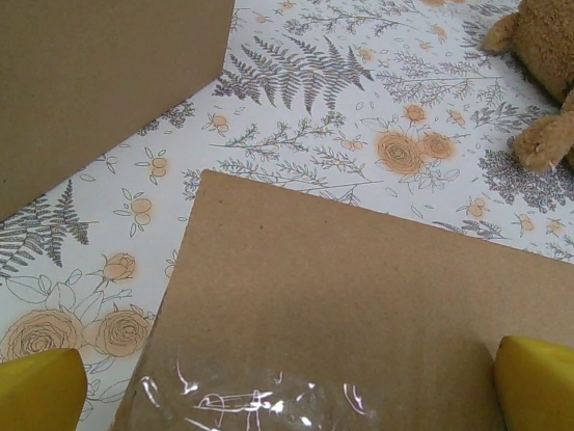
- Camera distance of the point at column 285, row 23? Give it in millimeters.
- 400 millimeters
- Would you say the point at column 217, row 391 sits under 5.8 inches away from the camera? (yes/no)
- Yes
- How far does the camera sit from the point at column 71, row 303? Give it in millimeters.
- 227 millimeters
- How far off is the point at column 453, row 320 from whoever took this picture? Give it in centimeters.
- 10.6 centimeters
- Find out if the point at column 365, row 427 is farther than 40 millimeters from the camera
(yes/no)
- Yes
